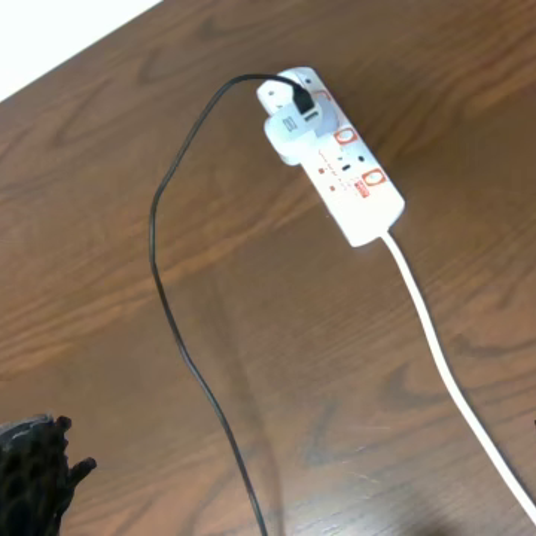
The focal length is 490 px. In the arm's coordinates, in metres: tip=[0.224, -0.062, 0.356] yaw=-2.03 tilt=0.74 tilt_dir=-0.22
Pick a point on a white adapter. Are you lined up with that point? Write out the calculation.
White adapter: at (316, 140)
Going straight down, the gripper lands at: (374, 416)
Gap right in the image ≈ -0.044 m
Gap up in the image ≈ 0.258 m
Image right, in the arm's axes = (cos(yaw), sin(yaw)) = (cos(-2.03), sin(-2.03)) = (-0.443, -0.896)
Image up, in the arm's axes = (-sin(yaw), cos(yaw)) = (0.896, -0.443)
Move = gap right · image right + gap up · image up = -0.044 · (-0.443, -0.896) + 0.258 · (0.896, -0.443) = (0.251, -0.075) m
Goal = tip + move = (0.224, -0.062) + (0.251, -0.075) = (0.475, -0.137) m
Distance to move = √(0.251² + (-0.075)²) = 0.262 m
Lined up (within 0.02 m)? 0.262 ≥ 0.02, so no
